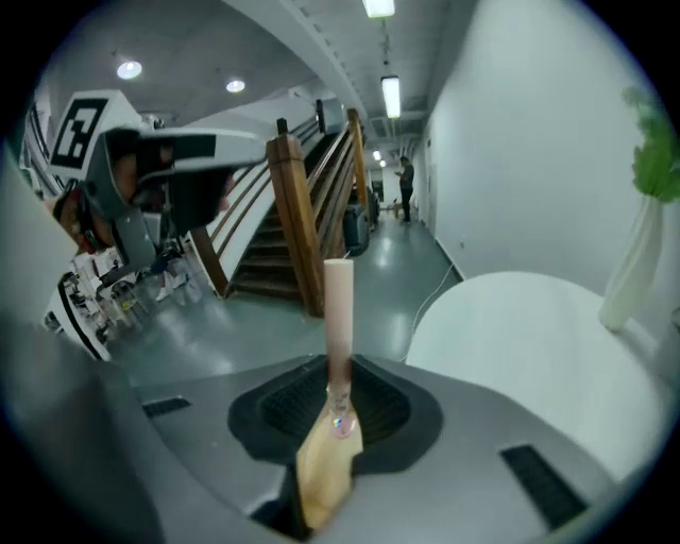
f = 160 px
Compute the norm of the vector from the spot at pixel (286, 288) to the makeup @ (338, 307). In cm, please. 152 cm
Compute the norm of the vector from the spot at pixel (389, 134) to the spot at pixel (388, 168). In cm, please. 94 cm
Compute the norm of the vector from the spot at pixel (366, 254) to the spot at pixel (242, 186). In cm, please. 205 cm
Compute the norm of the vector from the spot at pixel (346, 306) to the spot at pixel (282, 322). In cm, please. 138 cm
How much distance separates the camera from the spot at pixel (282, 322) in cm? 131 cm
From the camera, how far is the makeup @ (338, 307) in cm? 9 cm
